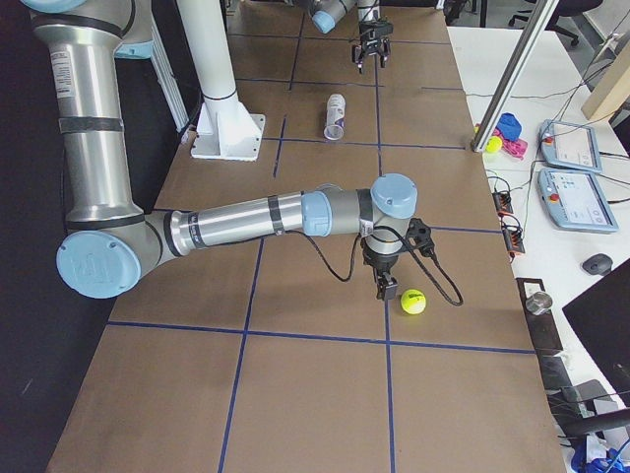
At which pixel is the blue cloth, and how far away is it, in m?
(509, 126), 1.648 m
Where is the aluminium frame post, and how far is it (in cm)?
(508, 88), 120.0 cm
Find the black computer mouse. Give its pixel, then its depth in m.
(599, 264), 1.226 m
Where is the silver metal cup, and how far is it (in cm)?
(539, 303), 108.2 cm
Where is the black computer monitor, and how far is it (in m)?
(599, 316), 0.891 m
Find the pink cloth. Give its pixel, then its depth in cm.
(519, 147), 157.9 cm
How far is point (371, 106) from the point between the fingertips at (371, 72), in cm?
24.3
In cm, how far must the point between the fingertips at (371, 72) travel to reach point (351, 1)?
24.4
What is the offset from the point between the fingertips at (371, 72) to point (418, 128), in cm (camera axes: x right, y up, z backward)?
22.1, -17.1, -14.6
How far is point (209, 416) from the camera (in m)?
0.900
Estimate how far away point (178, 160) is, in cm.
140.7
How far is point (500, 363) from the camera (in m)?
0.973
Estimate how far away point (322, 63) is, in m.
1.804
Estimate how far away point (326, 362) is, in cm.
97.4
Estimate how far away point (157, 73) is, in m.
1.249
